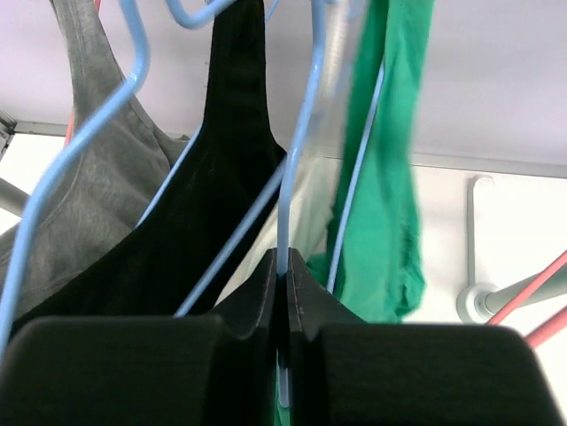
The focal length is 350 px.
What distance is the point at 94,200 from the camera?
259 millimetres

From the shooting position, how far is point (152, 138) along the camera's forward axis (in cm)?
37.4

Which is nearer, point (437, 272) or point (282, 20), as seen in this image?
point (282, 20)

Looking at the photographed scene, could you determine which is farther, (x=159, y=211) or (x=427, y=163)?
(x=427, y=163)

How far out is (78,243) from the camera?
0.797ft

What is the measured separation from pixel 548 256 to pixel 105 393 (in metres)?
0.58

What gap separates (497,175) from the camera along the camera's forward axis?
52.1cm

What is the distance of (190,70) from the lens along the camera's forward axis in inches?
17.72

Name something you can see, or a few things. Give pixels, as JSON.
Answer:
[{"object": "blue hanger", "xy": [283, 240]}]

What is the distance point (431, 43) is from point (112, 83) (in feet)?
1.05

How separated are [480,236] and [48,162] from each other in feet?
2.29

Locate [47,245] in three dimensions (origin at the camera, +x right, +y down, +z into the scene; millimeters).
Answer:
(-150, 18, 216)

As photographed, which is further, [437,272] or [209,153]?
[437,272]

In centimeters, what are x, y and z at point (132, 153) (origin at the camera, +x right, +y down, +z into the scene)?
(-14.2, -6.0, 32.2)

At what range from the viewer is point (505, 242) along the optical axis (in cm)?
47.9

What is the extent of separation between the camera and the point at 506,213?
49.5cm

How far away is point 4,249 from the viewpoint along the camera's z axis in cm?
18.5

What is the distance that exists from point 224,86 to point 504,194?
1.510ft
